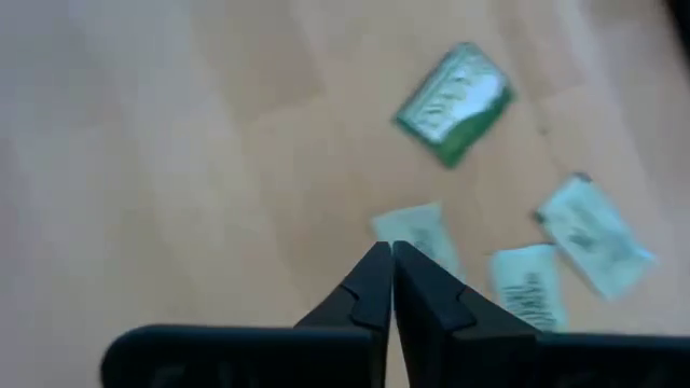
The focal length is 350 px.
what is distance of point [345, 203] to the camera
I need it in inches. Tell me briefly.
Its depth is about 6.6 in.
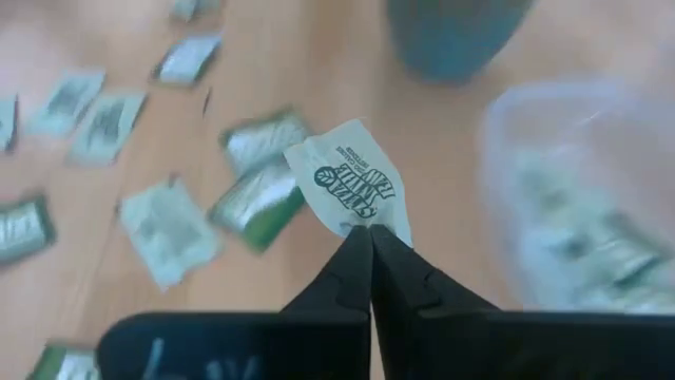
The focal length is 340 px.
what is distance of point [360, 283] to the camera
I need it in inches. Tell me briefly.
Its depth is about 2.7 in.
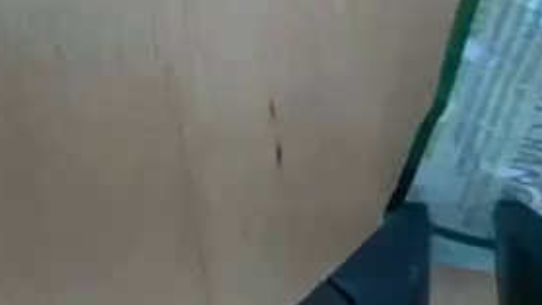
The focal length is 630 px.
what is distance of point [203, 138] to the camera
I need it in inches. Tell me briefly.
Its depth is about 4.2 in.
